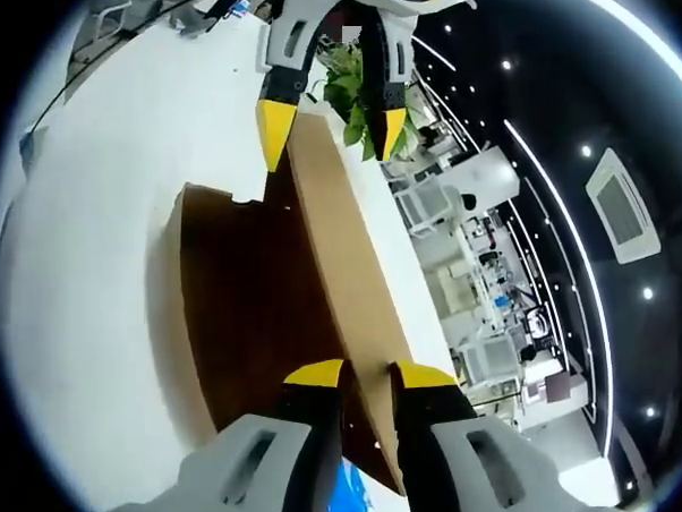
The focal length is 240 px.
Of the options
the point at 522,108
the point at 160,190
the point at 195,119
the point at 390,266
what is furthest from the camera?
the point at 522,108

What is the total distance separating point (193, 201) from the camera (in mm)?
223

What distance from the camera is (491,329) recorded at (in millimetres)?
2225

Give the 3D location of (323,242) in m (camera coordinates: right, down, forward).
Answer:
(-0.009, -0.007, 0.128)

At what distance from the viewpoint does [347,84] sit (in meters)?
0.453

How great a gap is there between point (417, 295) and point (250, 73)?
93.8cm

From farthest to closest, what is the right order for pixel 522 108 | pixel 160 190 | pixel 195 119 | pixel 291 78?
pixel 522 108 > pixel 195 119 > pixel 160 190 > pixel 291 78

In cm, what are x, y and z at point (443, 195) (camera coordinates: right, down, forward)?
(104.8, -62.9, 225.0)

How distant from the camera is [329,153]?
167mm

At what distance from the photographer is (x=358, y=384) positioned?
0.338 feet

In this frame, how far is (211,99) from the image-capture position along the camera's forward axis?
1.260 feet

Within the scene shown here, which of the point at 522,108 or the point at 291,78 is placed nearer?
the point at 291,78

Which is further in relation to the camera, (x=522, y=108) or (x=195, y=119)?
(x=522, y=108)

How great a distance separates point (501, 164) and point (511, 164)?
9.64 inches

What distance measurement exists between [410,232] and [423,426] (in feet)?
8.481

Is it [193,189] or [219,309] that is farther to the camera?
[219,309]

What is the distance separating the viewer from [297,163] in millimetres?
147

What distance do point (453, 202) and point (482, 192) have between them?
2.829 metres

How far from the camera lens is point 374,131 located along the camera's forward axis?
0.166 m

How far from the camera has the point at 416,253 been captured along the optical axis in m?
3.021

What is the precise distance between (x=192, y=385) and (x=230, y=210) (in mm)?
206

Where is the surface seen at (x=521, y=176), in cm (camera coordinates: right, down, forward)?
(375.9, -170.5, 376.5)

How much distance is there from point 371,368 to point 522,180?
5544 millimetres
